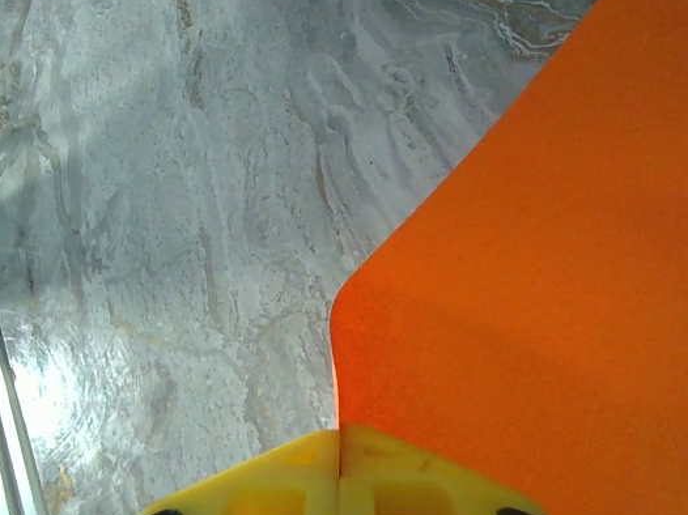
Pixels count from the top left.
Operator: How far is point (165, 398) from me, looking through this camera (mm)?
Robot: About 191 millimeters.
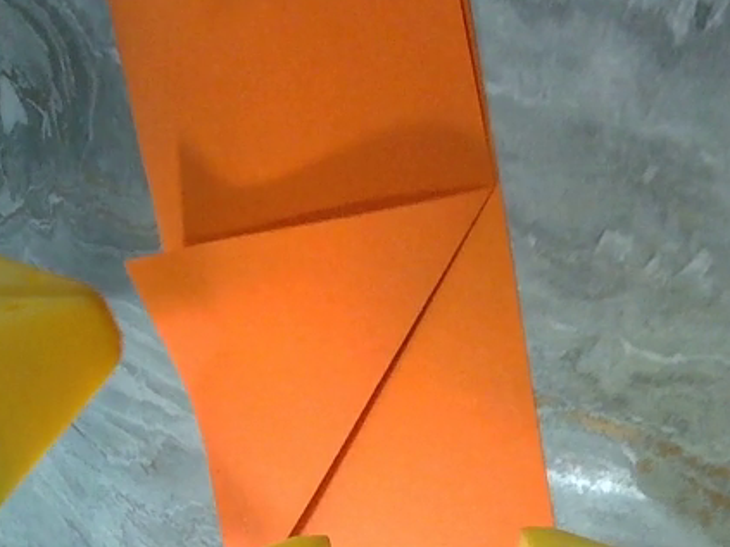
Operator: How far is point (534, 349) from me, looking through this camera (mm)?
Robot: About 106 millimeters.
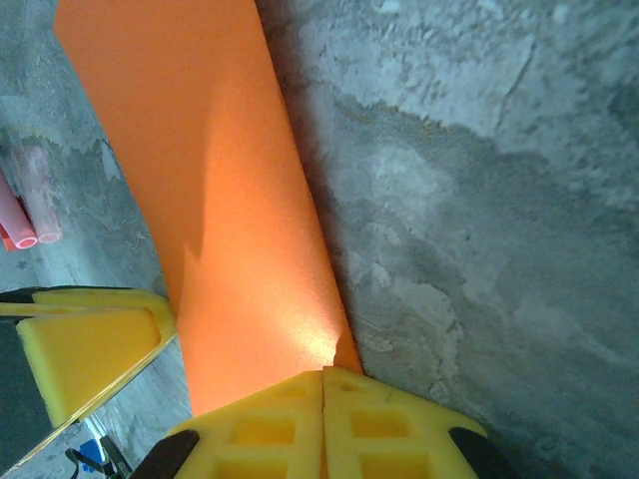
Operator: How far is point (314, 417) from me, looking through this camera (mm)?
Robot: About 68 millimeters.
